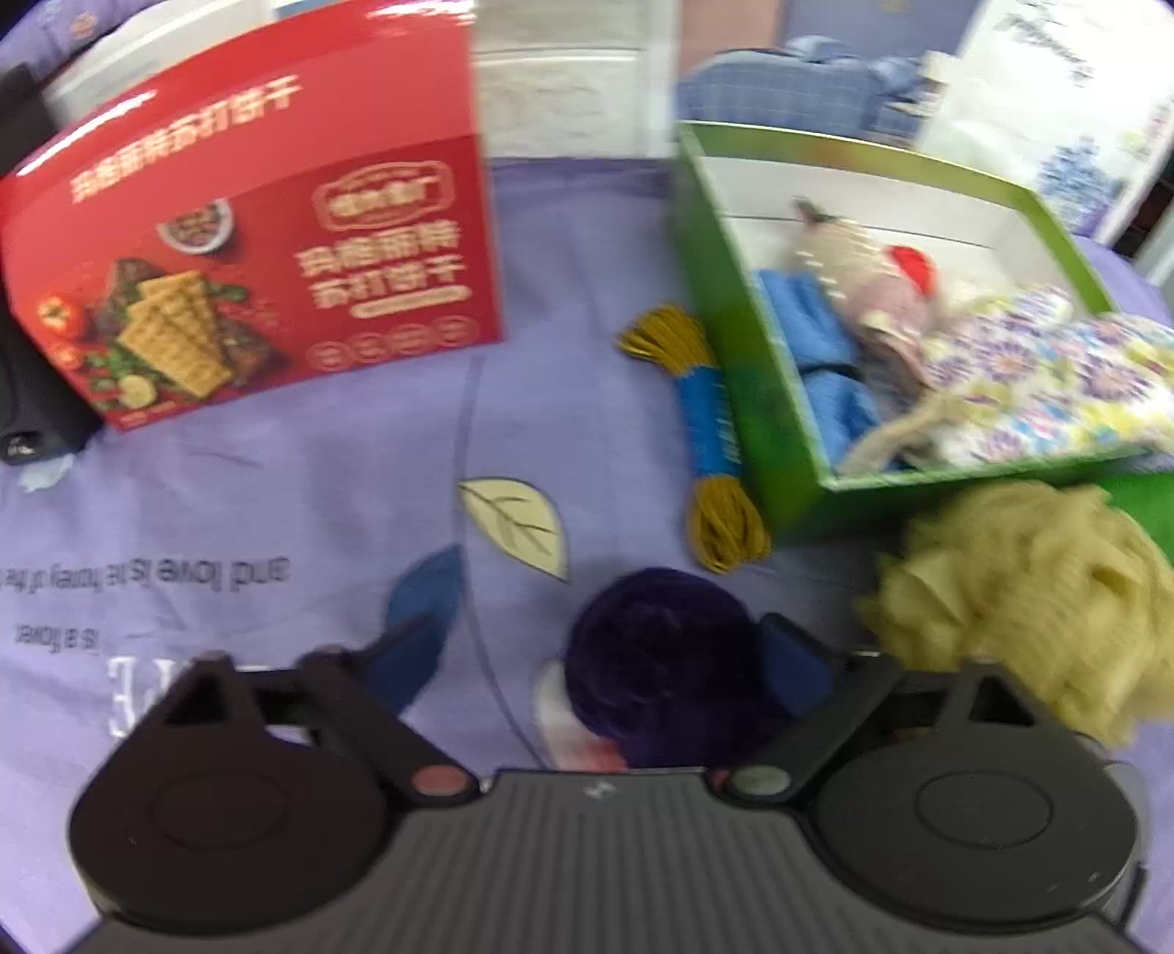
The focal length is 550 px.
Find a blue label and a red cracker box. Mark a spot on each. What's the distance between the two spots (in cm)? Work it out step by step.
Blue label: pixel (703, 395), depth ≈ 23.0 cm
Red cracker box: pixel (275, 213), depth ≈ 15.2 cm
Gap across the image ≈ 17.1 cm
Depth gap = 23.0 - 15.2 = 7.8 cm
Straight-line distance = √(gap across the image² + depth gap²) = √(17.1² + 7.8²) = 18.8 cm
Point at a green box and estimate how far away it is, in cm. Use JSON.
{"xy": [735, 177], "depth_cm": 27.1}
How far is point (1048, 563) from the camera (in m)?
0.117
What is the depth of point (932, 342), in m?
0.245
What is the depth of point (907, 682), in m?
0.082
